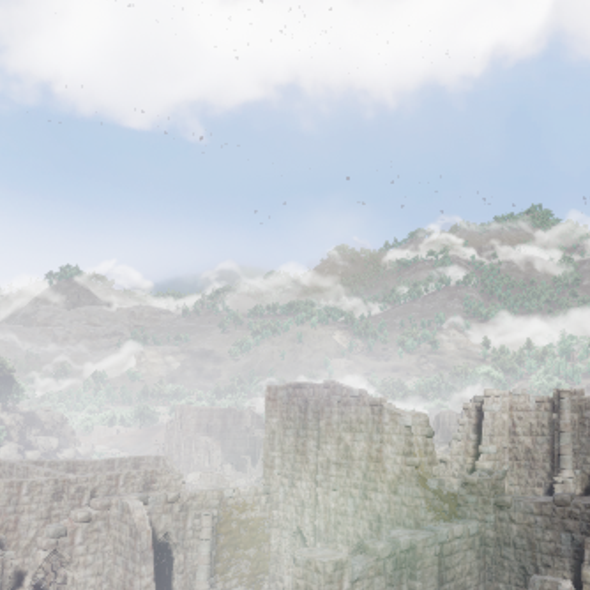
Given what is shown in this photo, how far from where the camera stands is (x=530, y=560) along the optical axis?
2198 centimetres

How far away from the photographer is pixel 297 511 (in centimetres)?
3250

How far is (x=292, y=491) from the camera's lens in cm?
3312

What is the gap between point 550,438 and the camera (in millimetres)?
31249

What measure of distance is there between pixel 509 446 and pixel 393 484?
966 cm

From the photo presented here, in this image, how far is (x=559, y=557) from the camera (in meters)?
21.2

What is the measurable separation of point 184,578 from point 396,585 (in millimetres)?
14519

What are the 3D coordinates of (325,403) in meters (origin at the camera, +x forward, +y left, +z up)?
(31.61, -1.88, -6.35)

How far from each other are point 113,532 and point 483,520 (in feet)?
55.7

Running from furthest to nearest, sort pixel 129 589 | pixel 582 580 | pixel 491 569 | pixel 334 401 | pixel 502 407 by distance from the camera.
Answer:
pixel 502 407 → pixel 334 401 → pixel 129 589 → pixel 491 569 → pixel 582 580

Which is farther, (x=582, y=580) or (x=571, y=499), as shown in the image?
(x=571, y=499)

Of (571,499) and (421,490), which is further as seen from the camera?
(421,490)

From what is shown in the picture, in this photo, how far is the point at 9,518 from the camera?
92.8 feet

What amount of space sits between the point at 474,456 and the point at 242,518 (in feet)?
47.8

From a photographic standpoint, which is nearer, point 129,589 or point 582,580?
point 582,580

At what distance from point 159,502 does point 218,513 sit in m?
3.66

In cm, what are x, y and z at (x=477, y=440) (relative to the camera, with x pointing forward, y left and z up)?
(3467, -1162, -945)

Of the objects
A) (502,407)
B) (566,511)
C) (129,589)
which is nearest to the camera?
(566,511)

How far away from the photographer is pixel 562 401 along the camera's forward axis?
30532mm

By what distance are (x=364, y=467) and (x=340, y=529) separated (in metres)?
3.67

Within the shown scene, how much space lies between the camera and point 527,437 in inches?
1271

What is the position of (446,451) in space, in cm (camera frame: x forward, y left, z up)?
(5726, -1583, -1664)

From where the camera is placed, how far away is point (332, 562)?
55.8 ft
